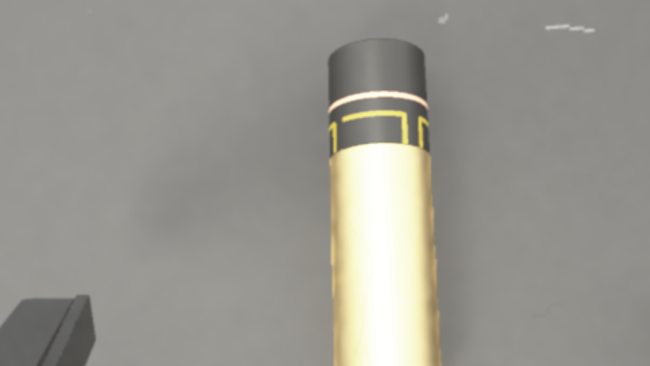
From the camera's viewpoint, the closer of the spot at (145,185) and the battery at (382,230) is the battery at (382,230).
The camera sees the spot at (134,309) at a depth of 11.5 centimeters.
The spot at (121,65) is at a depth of 12.5 centimeters.
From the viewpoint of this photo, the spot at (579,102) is 11.3 centimeters away.
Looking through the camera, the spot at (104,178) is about 12.1 centimeters away.
